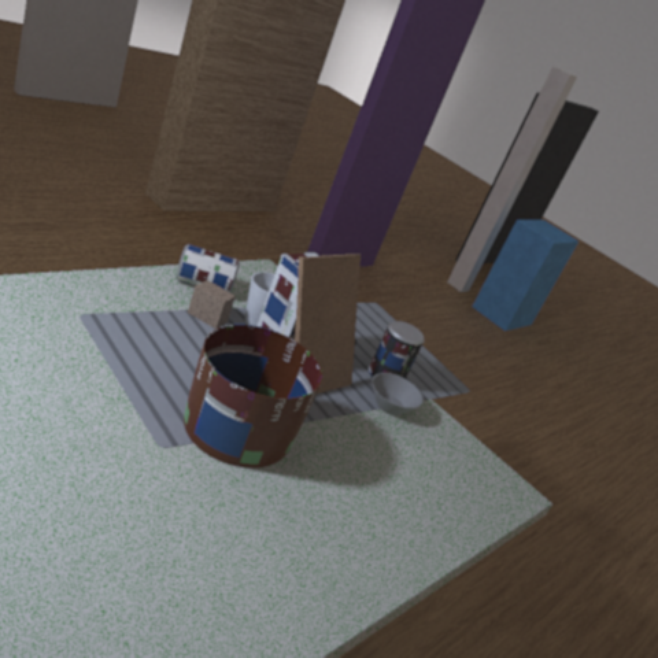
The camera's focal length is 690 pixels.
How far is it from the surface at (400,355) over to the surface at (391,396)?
Roughly 8 cm.
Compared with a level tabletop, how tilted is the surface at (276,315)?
Roughly 90°.
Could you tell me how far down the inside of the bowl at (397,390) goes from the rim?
Roughly 3 cm.
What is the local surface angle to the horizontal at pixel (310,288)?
Roughly 67°.
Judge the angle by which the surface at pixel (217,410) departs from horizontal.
Roughly 89°.
